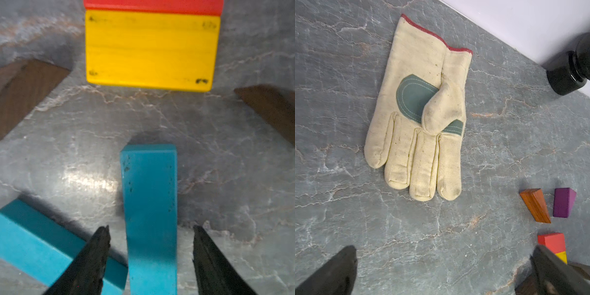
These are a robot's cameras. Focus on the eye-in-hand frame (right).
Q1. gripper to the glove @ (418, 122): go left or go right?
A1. left

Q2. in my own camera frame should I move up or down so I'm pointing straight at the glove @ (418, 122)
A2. up

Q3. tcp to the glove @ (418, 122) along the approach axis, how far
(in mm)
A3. 183

